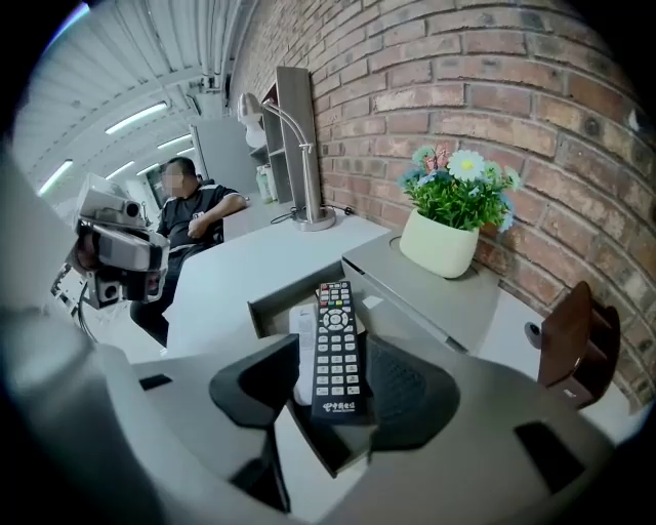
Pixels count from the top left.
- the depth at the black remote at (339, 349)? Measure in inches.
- approximately 6.1in
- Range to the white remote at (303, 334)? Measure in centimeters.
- approximately 18.8cm
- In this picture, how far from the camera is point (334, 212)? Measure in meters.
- approximately 0.514m
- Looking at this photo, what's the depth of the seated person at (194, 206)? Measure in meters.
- approximately 0.765m
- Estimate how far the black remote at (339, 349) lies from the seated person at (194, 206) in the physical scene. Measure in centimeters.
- approximately 116.5cm
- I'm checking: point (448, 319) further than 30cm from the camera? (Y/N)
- N
